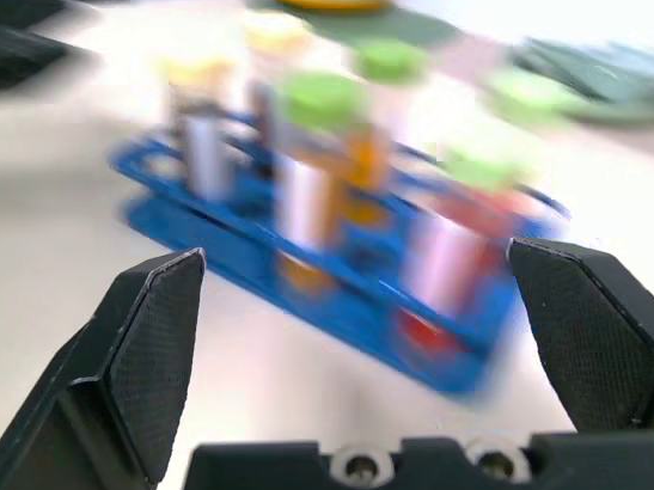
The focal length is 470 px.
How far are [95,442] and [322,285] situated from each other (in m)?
0.175

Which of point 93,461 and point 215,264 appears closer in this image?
point 93,461

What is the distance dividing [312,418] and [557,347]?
0.459 ft

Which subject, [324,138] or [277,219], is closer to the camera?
[324,138]

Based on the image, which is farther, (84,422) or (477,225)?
(477,225)

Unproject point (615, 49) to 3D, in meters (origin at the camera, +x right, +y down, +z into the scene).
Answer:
(0.338, -0.229, 0.561)

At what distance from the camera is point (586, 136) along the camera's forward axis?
1.500 ft

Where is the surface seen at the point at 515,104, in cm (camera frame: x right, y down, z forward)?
(7.8, -5.8, 19.7)

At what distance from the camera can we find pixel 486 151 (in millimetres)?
164

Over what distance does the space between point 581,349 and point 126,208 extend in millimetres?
276

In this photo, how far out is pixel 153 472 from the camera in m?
0.070

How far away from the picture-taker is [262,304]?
0.836 feet

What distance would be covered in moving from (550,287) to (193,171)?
199 mm

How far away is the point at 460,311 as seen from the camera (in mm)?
198

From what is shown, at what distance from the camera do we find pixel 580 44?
58.4 cm

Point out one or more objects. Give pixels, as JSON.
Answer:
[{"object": "rack", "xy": [239, 250]}]

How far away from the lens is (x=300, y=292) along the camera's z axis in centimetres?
23.8

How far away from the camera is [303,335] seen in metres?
0.240
